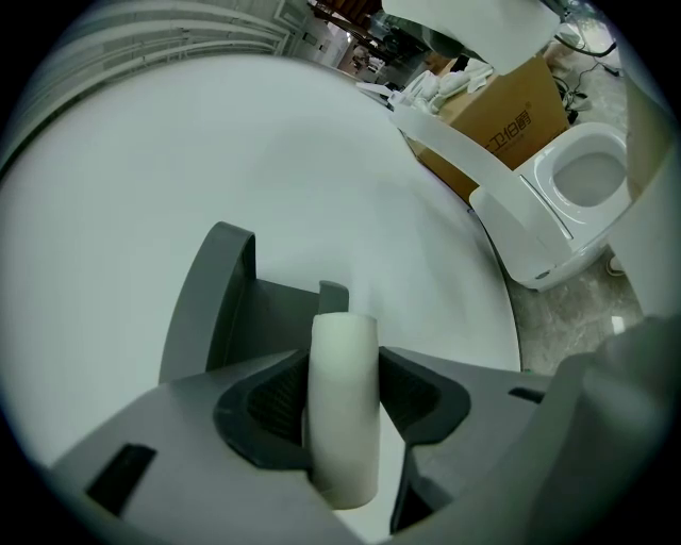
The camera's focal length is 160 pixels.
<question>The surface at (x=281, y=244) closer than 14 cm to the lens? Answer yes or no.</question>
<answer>No.</answer>
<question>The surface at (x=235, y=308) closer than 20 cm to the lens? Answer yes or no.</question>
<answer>Yes.</answer>
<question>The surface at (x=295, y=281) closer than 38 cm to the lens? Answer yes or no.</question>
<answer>Yes.</answer>
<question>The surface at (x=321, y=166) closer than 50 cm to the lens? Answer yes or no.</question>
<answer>Yes.</answer>
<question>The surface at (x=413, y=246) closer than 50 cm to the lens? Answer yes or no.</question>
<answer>Yes.</answer>
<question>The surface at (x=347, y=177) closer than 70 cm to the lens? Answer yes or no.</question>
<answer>Yes.</answer>
